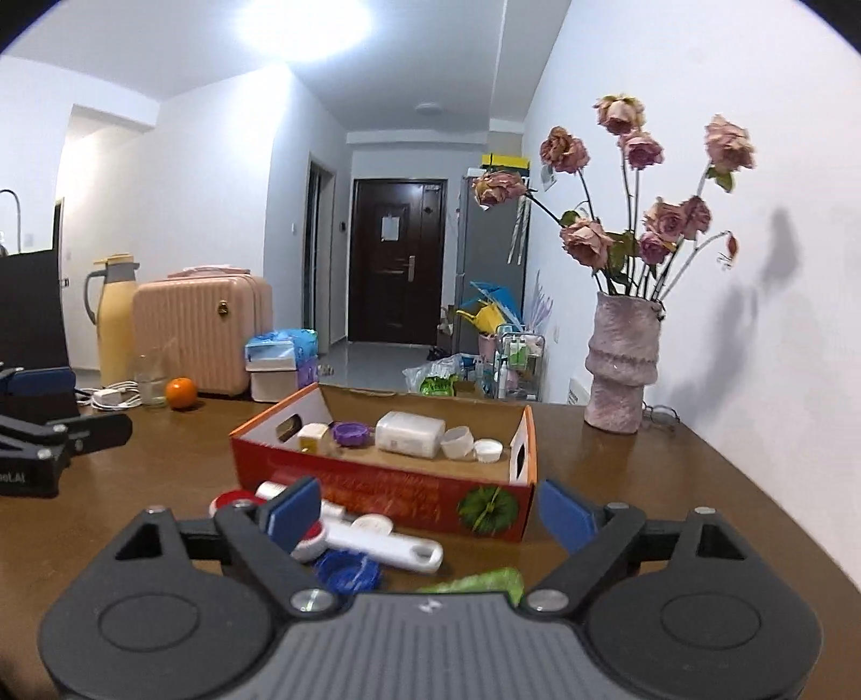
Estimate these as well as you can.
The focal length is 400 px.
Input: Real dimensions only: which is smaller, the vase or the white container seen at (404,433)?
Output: The white container.
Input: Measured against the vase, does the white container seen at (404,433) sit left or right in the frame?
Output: Left.
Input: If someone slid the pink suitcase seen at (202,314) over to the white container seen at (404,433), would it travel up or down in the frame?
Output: Down.
